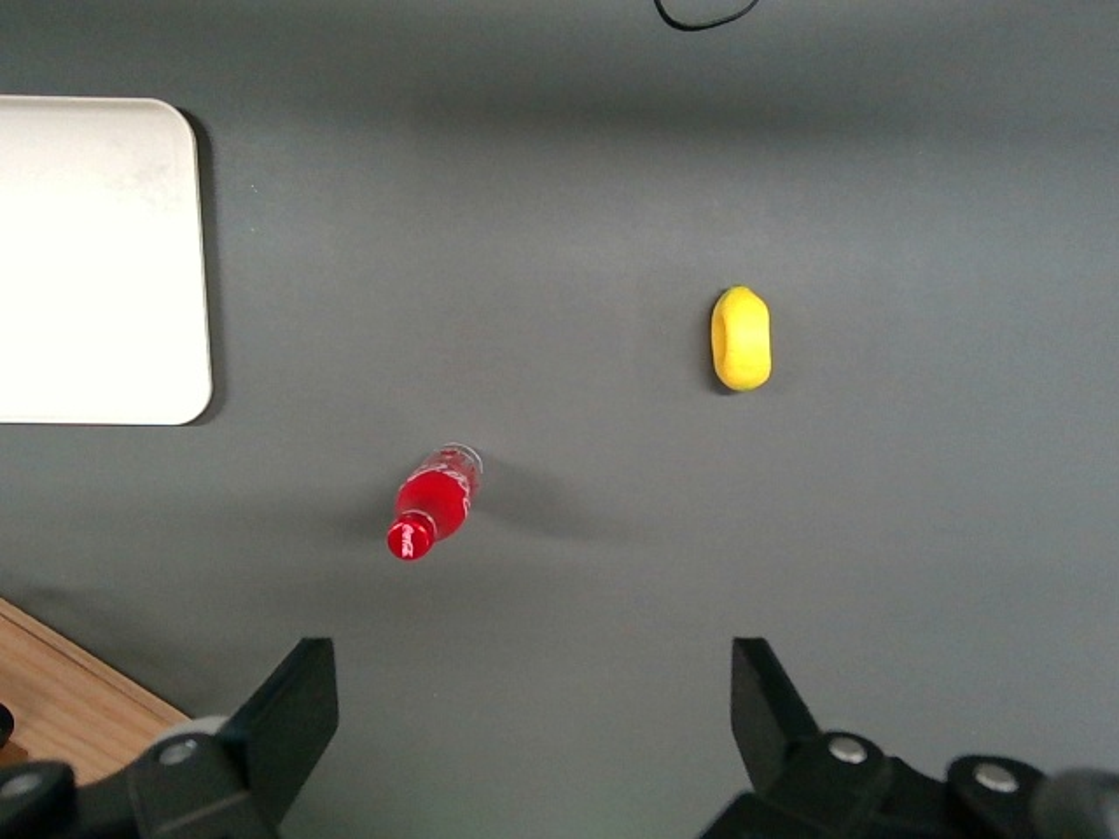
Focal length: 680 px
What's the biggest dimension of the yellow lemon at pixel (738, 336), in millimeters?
86

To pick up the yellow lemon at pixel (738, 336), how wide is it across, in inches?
1.9

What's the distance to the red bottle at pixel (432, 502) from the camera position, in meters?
0.458

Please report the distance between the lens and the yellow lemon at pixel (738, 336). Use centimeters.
53.8

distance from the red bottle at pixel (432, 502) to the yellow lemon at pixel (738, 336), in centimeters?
27.1

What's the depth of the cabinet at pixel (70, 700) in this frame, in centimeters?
57.4

